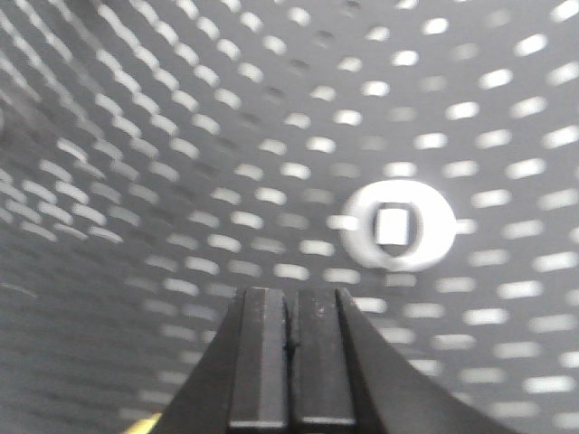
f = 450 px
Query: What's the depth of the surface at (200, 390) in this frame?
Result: about 2.9 in
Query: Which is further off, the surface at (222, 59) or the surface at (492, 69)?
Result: the surface at (222, 59)
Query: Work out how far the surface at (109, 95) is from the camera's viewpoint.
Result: about 8.8 in
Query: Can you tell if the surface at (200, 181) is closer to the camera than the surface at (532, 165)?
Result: no
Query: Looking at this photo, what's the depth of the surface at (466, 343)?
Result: about 7.0 in
